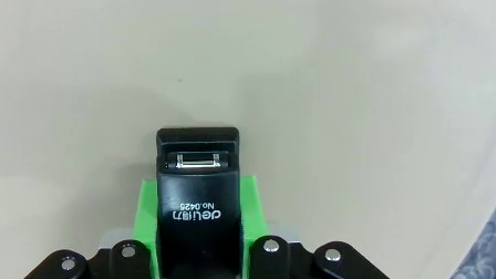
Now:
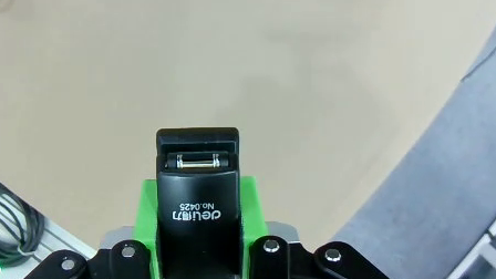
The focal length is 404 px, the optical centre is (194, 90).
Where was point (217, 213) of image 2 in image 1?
moved
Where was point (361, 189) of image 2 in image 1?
[468, 224]
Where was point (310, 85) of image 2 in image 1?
[280, 70]
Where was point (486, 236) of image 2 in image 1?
out of view
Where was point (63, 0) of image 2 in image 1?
out of view
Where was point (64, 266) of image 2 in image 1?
on the gripper
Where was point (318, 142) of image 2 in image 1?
[350, 184]
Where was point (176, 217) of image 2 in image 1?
moved
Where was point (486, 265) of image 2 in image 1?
out of view
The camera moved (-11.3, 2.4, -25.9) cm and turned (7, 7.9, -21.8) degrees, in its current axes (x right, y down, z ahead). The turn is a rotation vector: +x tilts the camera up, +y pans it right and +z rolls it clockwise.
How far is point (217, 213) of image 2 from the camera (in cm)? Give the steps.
In image 1: it moved, so can't triangulate
Depth by eye ≈ 11.9 cm
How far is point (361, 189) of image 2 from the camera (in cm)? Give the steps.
In image 1: (468, 224)
Lens distortion: too large to triangulate
Depth by eye ≈ 43.9 cm
